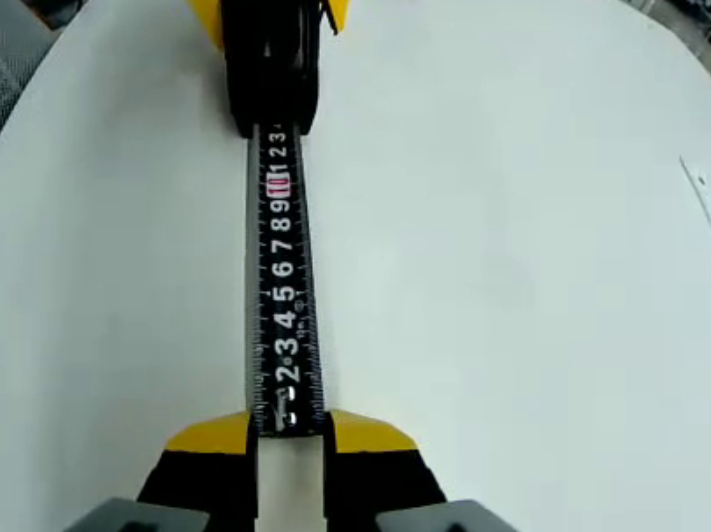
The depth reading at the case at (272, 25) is 0.130 m.
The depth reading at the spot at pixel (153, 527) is 0.046 m.
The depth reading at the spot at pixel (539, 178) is 0.192 m.
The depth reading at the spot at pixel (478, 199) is 0.178 m.
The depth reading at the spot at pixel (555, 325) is 0.156 m.
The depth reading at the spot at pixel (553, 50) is 0.271 m.
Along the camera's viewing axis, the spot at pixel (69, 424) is 0.108 m out.
